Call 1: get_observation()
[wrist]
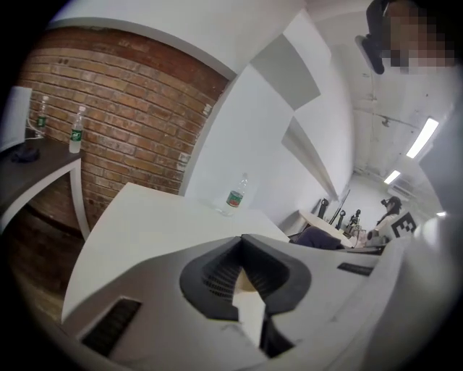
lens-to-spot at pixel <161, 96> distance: 39.2 centimeters
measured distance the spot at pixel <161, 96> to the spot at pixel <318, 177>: 220.4 centimeters
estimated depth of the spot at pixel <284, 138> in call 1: 88.5 centimeters
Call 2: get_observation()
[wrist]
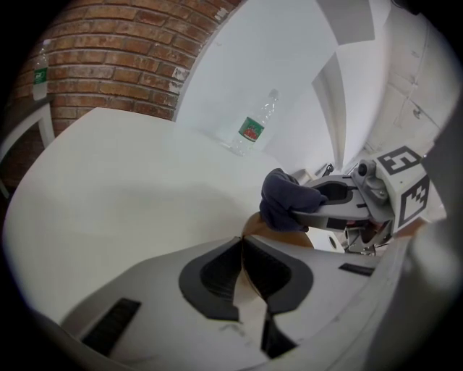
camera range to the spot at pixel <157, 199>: 12.5 centimeters
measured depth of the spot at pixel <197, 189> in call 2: 17.5 centimeters
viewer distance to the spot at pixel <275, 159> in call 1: 93.9 centimeters
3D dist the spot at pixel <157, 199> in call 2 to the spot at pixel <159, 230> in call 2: 4.2 centimeters
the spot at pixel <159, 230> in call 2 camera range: 10.4 centimeters
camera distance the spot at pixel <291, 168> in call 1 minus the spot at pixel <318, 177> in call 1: -51.3 centimeters
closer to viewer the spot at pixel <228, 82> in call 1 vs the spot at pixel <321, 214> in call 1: the spot at pixel <228, 82> in call 1
